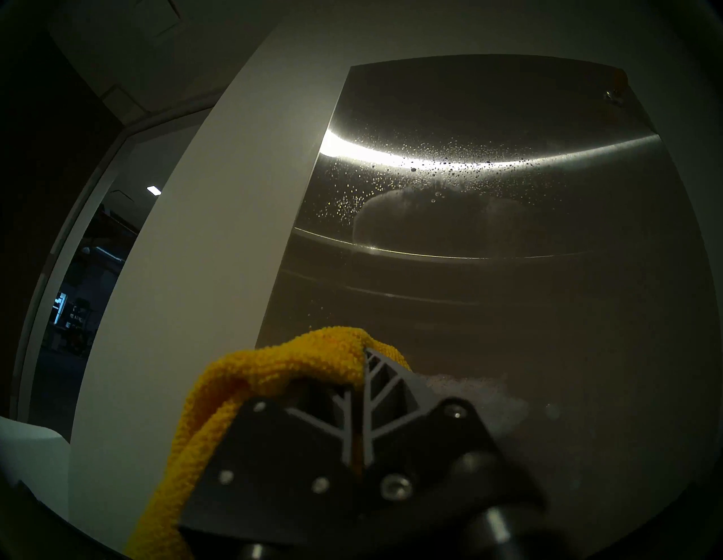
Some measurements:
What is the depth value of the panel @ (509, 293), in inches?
Somewhere near 5.9in.

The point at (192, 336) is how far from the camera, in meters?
About 0.255m.

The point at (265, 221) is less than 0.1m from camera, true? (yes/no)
No.

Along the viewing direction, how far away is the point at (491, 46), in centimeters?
That's 32.6cm.

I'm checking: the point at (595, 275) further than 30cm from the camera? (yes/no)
No.

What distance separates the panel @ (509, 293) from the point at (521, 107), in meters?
Approximately 0.170m.

